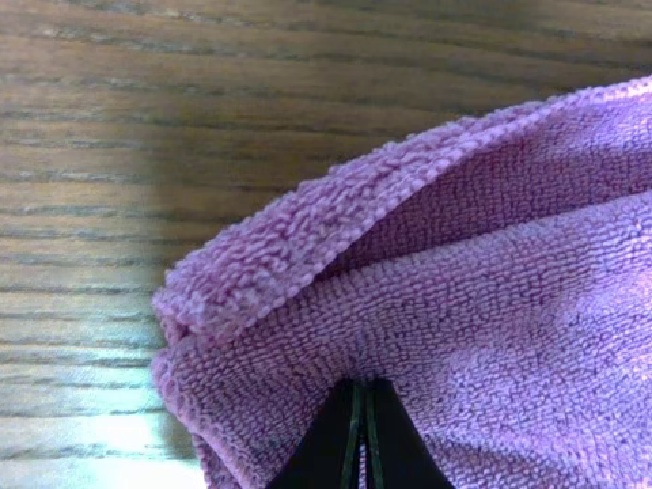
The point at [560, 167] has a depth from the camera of 8cm.
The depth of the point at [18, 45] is 8cm.
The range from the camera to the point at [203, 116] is 9cm.
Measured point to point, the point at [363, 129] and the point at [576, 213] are 5cm apart.
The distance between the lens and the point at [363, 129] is 9cm.
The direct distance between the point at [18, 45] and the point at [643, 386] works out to 14cm.
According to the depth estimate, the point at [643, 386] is 9cm from the camera.
